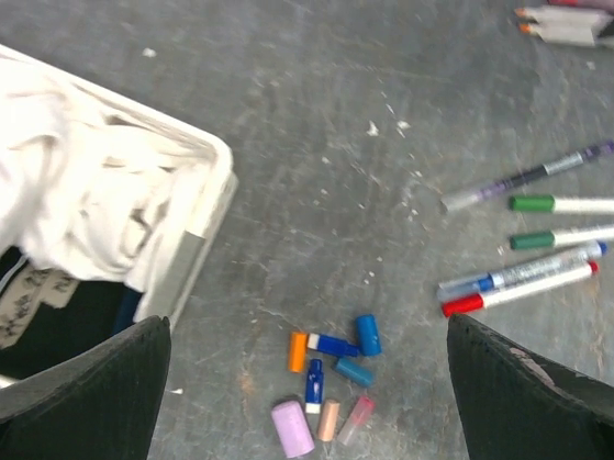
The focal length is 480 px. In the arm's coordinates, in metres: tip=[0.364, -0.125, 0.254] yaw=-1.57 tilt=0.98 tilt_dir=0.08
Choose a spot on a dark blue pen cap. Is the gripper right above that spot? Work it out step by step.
Dark blue pen cap: pixel (368, 337)
Spot straight below the gripper: (344, 314)
Error right in the image ≈ 0.019 m
Error up in the image ≈ -0.018 m
Image right, in the arm's axes = (cos(yaw), sin(yaw)) = (cos(-1.57), sin(-1.57)) = (0.001, -1.000)
Image up, in the arm's axes = (-sin(yaw), cos(yaw)) = (1.000, 0.001)
Move = error right · image right + error up · image up = 0.019 · (0.001, -1.000) + (-0.018) · (1.000, 0.001) = (-0.018, -0.019) m
New position = tip + move = (0.364, -0.125) + (-0.018, -0.019) = (0.346, -0.144) m
Length of the move = √((-0.018)² + (-0.019)²) = 0.026 m
Lined up (within 0.02 m)? 0.026 ≥ 0.02, so no
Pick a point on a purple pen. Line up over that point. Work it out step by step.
Purple pen: pixel (465, 198)
Spot straight below the gripper: (344, 314)
Error right in the image ≈ 0.097 m
Error up in the image ≈ 0.092 m
Image right, in the arm's axes = (cos(yaw), sin(yaw)) = (cos(-1.57), sin(-1.57)) = (0.001, -1.000)
Image up, in the arm's axes = (-sin(yaw), cos(yaw)) = (1.000, 0.001)
Move = error right · image right + error up · image up = 0.097 · (0.001, -1.000) + 0.092 · (1.000, 0.001) = (0.092, -0.097) m
New position = tip + move = (0.364, -0.125) + (0.092, -0.097) = (0.456, -0.222) m
Length of the move = √(0.092² + (-0.097)²) = 0.134 m
Lined up to begin with (within 0.02 m)? 0.134 ≥ 0.02, so no
